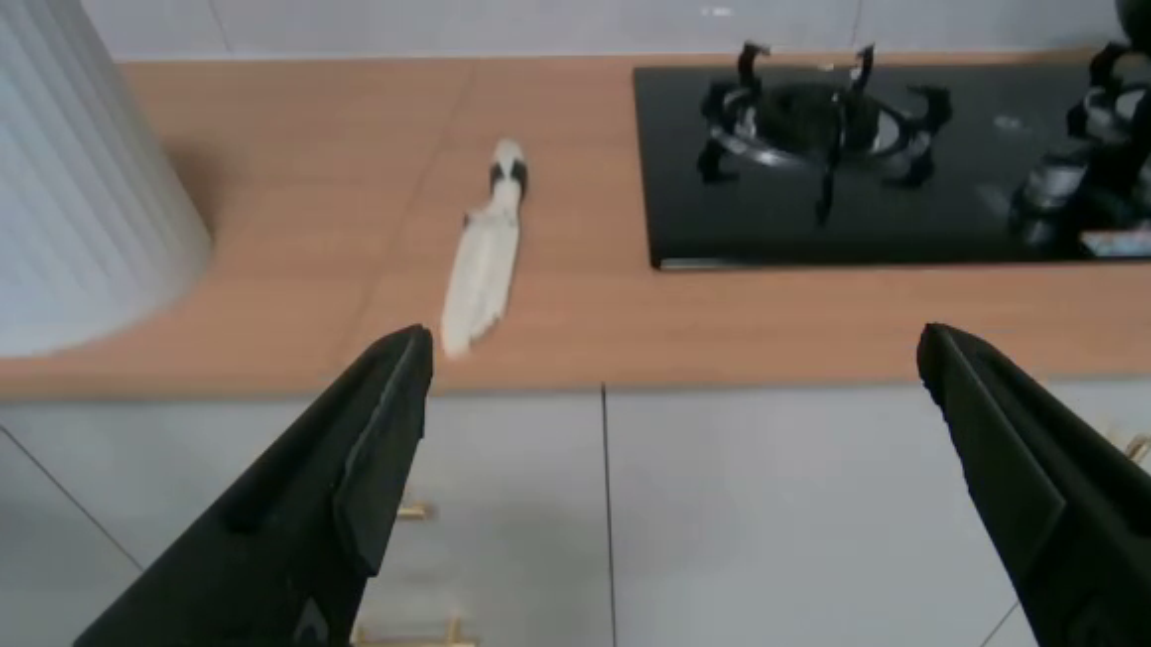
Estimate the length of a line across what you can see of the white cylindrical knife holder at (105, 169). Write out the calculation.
Actual size: about 16.6 cm
Opposite edges: (105, 50), (105, 336)
Size in pixels = 336 - 50 = 286 px
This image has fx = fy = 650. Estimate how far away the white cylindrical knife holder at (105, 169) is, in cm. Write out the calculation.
Distance from the camera = focal length * actual size / size in pixels = 650 * 16.6 / 286 = 37.7 cm
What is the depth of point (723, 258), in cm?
46.9
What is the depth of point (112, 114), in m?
0.366
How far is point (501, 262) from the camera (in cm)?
44.3
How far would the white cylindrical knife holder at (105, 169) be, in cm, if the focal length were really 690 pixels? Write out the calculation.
Distance from the camera = focal length * actual size / size in pixels = 690 * 16.6 / 286 = 40.0 cm
